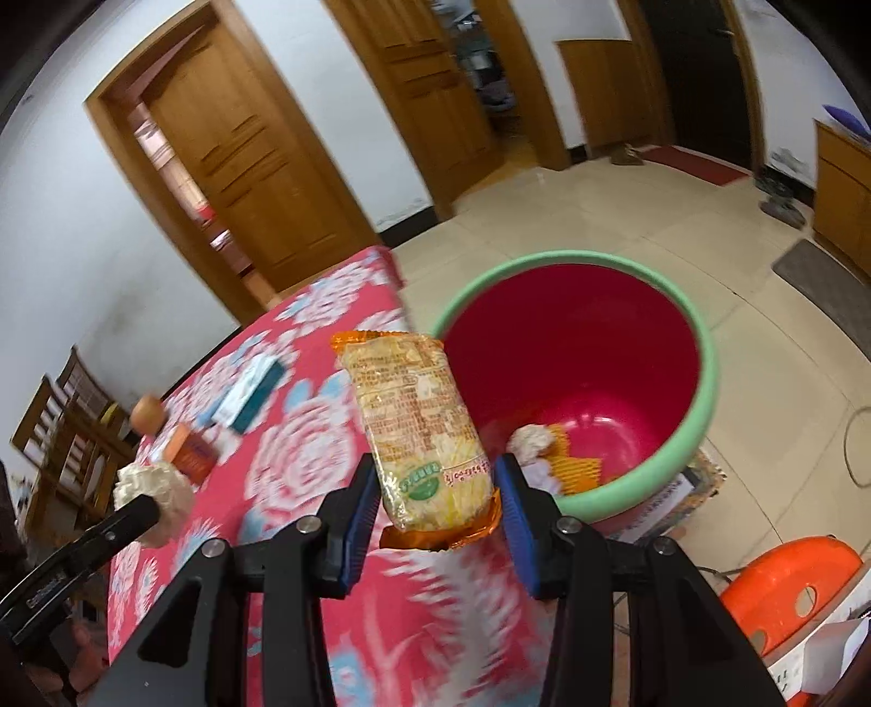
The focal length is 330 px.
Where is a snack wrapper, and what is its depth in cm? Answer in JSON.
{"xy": [440, 499], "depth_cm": 10.2}
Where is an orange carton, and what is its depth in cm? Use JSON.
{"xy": [189, 452], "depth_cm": 25.3}
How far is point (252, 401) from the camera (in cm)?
29.4
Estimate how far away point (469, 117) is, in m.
1.803
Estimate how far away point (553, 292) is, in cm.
31.1
